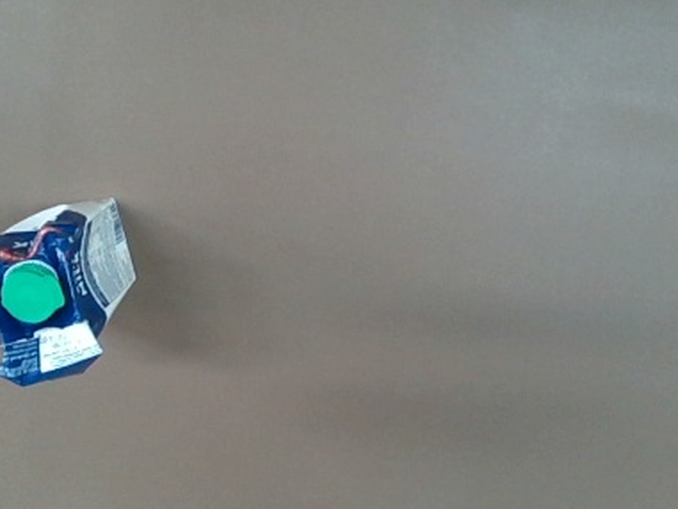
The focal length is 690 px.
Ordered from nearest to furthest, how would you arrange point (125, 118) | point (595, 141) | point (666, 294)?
1. point (125, 118)
2. point (595, 141)
3. point (666, 294)

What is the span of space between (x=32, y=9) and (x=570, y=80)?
0.430 m

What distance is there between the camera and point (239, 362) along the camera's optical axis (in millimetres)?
587

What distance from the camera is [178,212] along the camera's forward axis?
0.554m

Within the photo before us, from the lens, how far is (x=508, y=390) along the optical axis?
2.100 feet

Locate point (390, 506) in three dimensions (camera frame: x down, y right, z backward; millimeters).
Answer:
(235, 47, -641)

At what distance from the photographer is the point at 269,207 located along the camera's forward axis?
22.33 inches

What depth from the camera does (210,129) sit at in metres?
0.546

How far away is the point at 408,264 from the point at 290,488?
0.230m

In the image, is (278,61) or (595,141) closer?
(278,61)

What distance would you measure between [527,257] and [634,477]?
0.251m

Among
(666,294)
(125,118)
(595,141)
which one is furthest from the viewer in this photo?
(666,294)

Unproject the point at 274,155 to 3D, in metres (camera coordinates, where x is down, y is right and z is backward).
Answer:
(-0.080, -0.053, -0.560)

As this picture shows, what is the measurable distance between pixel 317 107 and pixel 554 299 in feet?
0.881

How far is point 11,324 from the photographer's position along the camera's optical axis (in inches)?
14.02

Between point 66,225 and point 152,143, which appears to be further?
point 152,143

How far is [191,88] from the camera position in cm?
53.8

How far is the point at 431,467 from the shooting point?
641mm

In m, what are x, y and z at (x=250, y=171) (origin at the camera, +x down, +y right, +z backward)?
(-0.067, -0.073, -0.559)

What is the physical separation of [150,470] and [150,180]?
0.257 metres

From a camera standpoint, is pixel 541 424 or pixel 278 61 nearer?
pixel 278 61

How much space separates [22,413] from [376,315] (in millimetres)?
318

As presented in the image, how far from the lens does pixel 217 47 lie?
1.758 feet
